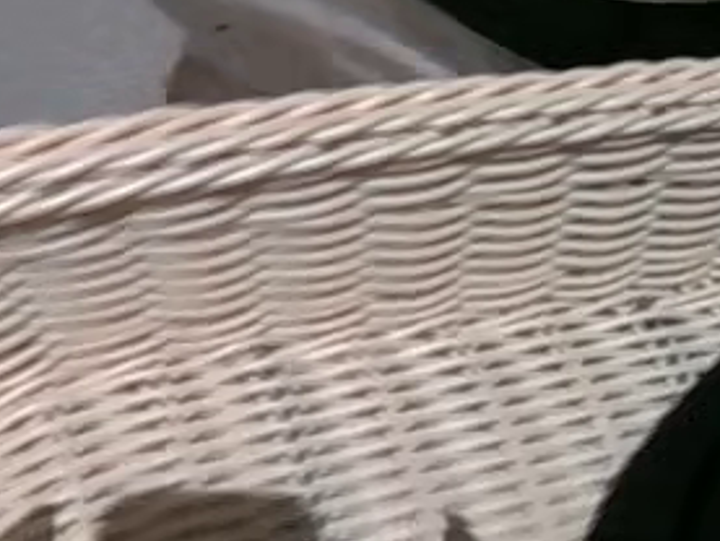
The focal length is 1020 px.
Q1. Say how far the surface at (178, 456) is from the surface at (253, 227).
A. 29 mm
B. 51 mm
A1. B. 51 mm

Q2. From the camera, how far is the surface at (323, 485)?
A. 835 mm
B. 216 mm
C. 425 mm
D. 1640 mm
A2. B. 216 mm

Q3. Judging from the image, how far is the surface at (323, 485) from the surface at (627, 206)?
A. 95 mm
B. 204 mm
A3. A. 95 mm

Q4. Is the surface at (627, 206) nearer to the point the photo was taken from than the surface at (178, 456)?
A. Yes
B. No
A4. B. No

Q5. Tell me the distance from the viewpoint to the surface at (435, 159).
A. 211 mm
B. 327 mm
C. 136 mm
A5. A. 211 mm

